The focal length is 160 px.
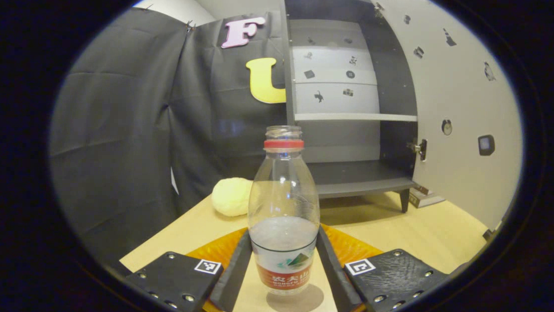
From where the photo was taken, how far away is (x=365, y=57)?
0.520 meters

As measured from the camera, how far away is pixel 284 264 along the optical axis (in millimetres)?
107

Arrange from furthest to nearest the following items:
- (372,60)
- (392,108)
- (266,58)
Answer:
(266,58) → (372,60) → (392,108)

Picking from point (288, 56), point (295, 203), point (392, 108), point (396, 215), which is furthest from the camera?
point (392, 108)

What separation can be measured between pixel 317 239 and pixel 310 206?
44 mm

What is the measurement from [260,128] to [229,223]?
0.520 metres

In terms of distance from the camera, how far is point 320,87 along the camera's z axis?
0.593 m

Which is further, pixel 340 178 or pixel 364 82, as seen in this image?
pixel 364 82

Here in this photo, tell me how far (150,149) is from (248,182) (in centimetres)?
60.6

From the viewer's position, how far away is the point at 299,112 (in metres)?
0.639

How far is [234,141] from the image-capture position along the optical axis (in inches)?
31.75

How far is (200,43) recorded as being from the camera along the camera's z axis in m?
0.751

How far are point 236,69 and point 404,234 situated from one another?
1.109 meters

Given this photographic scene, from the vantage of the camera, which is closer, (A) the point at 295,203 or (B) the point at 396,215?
(A) the point at 295,203

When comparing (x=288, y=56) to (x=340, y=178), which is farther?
(x=340, y=178)

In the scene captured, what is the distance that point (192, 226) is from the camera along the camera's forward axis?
42.1 cm

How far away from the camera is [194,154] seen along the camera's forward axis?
0.827 m

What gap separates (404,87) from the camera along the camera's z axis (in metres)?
0.341

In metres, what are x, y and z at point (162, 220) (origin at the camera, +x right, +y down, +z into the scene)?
(-0.637, 0.409, 0.636)

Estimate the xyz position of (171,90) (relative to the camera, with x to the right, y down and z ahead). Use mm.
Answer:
(-681, -459, 762)

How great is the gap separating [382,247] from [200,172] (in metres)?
0.923

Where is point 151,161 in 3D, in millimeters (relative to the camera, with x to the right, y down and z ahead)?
(-668, 40, 648)

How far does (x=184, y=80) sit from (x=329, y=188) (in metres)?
1.027
